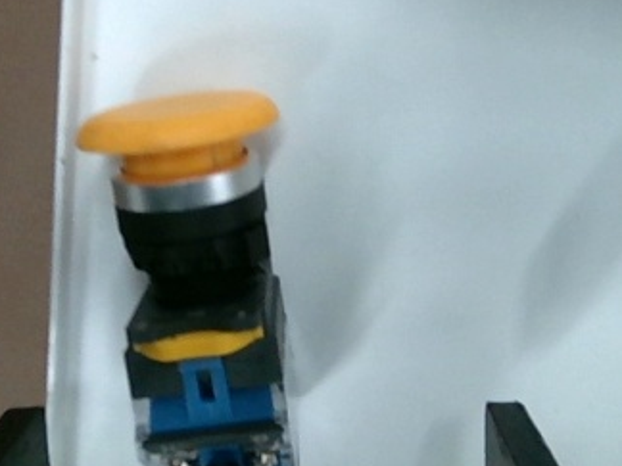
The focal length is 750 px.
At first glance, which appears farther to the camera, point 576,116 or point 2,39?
point 2,39

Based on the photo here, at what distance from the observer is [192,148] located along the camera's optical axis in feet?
0.64

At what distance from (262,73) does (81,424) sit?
0.422 feet

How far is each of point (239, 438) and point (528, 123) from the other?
127 mm

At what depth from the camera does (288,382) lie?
25.2 centimetres

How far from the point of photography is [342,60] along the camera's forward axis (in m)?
0.22

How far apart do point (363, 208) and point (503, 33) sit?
0.07 meters

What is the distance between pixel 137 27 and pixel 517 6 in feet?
0.38

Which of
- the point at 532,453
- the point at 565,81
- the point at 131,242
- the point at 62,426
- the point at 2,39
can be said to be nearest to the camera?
the point at 532,453

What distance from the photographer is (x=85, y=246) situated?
233 millimetres

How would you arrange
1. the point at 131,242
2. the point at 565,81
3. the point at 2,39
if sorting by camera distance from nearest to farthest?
the point at 131,242
the point at 565,81
the point at 2,39

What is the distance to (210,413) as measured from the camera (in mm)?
202

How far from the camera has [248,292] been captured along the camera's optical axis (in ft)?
0.67

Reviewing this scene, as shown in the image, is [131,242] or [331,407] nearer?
[131,242]

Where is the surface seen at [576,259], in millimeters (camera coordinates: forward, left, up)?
(243, -87, -8)

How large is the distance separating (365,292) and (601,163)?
0.282ft

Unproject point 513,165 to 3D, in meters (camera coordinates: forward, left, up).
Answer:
(0.234, -0.064, 0.022)

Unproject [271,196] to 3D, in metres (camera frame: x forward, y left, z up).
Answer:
(0.234, 0.012, 0.012)

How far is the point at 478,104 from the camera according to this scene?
22.8 centimetres

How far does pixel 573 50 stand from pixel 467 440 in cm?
13.4

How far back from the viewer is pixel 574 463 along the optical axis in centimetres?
26.4

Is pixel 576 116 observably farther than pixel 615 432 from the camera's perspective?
No

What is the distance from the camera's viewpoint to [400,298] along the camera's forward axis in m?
0.25
